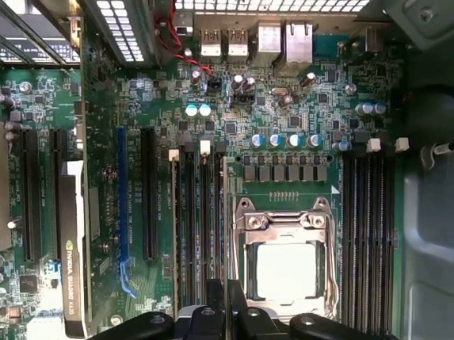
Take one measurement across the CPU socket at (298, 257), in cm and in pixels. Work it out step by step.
Actual span: about 7.3 cm
Edge pixels: (234, 261), (334, 255)
Span in pixels = sqrt((334 - 234)^2 + (261 - 255)^2) = 100 px
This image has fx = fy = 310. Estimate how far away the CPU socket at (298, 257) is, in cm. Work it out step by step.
Depth = focal length * actual span / span in pixels = 310 * 7.3 / 100 = 22.6 cm
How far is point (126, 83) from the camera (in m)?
0.217
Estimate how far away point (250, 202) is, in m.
0.222
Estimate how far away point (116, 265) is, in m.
0.198
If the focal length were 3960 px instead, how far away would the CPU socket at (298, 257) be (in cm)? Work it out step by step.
Depth = focal length * actual span / span in pixels = 3960 * 7.3 / 100 = 289.1 cm
